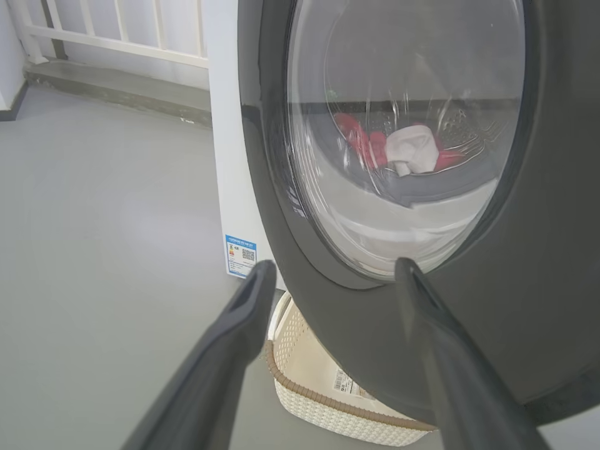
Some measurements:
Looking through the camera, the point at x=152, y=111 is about one hundred forty-seven centimetres away.
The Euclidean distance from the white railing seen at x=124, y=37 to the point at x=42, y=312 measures one hundred twenty-two centimetres.
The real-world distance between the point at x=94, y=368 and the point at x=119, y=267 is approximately twenty-five centimetres.
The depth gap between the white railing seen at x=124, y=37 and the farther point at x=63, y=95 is twenty-four centimetres.
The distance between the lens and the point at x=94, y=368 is fifty-four centimetres.
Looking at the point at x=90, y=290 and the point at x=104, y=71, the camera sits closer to the point at x=90, y=290.
